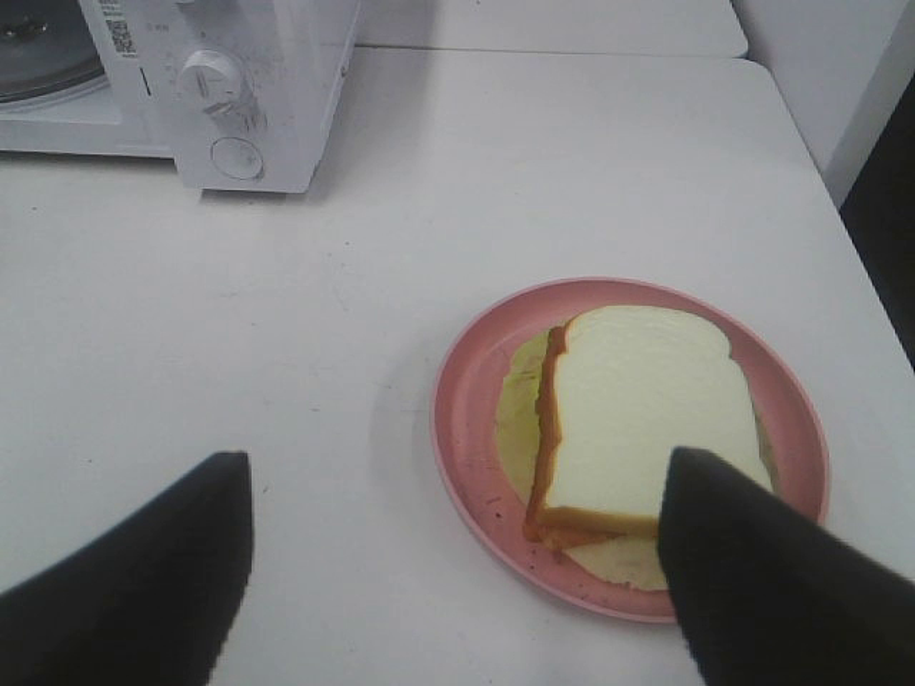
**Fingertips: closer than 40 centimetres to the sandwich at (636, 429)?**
Yep

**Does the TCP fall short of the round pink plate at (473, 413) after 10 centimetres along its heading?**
Yep

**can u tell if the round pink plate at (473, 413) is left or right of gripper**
right

